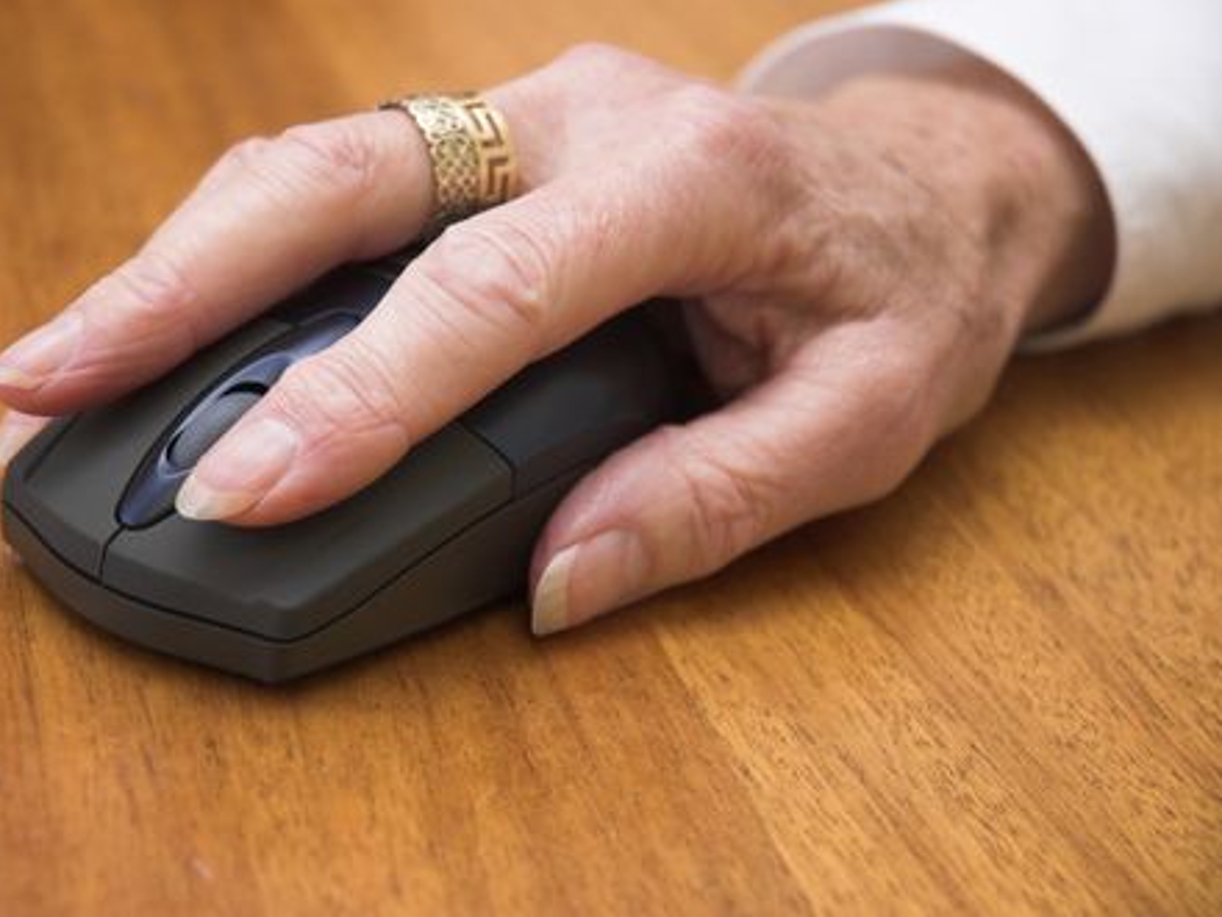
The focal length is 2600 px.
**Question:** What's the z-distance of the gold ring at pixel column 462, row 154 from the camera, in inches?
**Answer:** Its depth is about 16.4 inches.

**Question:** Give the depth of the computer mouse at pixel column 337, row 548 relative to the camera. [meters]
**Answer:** The computer mouse at pixel column 337, row 548 sits about 0.367 meters away.

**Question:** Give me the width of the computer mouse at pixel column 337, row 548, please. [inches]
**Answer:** My estimate is 2.0 inches.

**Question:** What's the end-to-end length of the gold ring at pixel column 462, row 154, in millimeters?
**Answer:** About 19 millimeters.

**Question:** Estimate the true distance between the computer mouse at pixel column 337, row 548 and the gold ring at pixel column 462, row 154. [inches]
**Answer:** Just about 3.2 inches.

